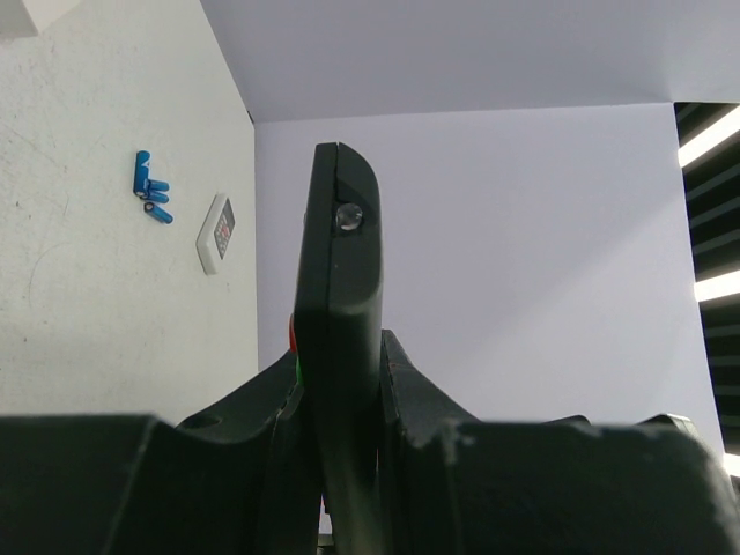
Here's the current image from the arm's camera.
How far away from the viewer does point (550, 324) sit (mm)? About 889 mm from the camera.
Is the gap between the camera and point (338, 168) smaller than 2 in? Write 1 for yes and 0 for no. 0
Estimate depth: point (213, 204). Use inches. Looks like 24.8 in.
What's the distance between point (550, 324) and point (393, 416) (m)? ~0.888 m
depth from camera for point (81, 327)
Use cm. Its depth is about 31.7 cm.
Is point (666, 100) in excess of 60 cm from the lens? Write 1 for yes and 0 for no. 1
